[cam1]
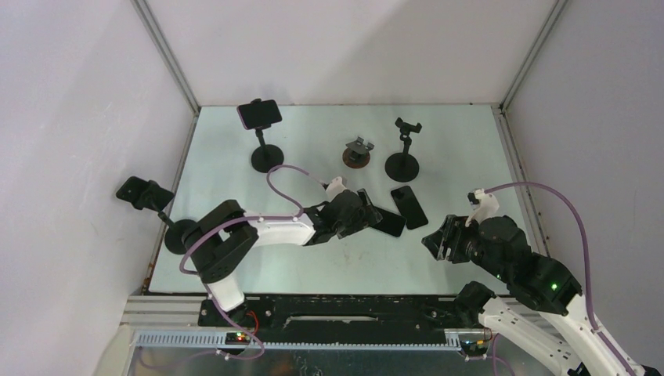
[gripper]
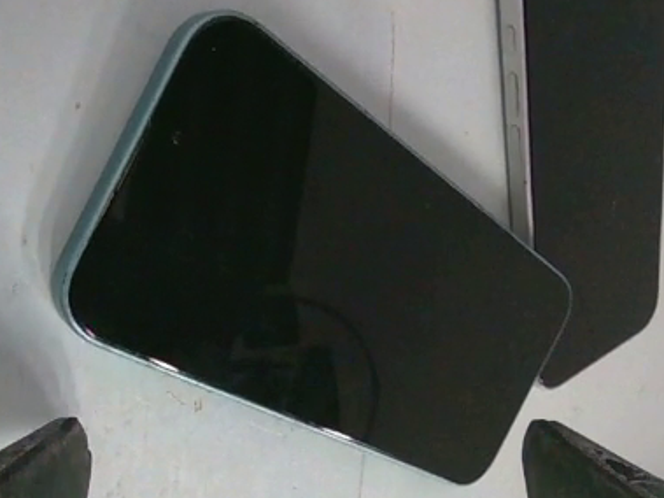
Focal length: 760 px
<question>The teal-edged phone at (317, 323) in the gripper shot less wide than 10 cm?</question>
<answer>yes</answer>
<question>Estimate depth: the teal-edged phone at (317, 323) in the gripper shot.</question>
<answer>about 18.3 cm</answer>
